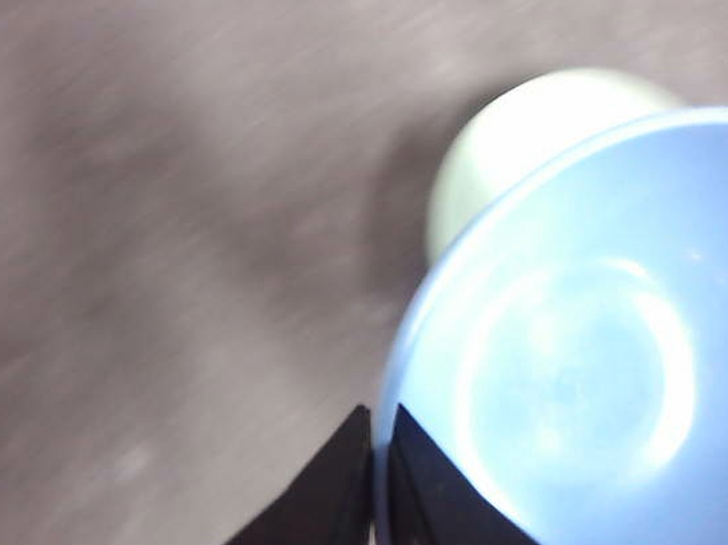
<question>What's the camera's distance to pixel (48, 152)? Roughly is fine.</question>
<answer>274 mm.</answer>
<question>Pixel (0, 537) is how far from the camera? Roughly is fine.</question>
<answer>234 mm.</answer>
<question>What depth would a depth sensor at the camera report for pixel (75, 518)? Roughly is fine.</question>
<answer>242 mm.</answer>
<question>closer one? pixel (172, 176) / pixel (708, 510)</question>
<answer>Pixel (708, 510).</answer>
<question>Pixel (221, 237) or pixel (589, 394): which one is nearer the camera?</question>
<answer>Pixel (589, 394).</answer>
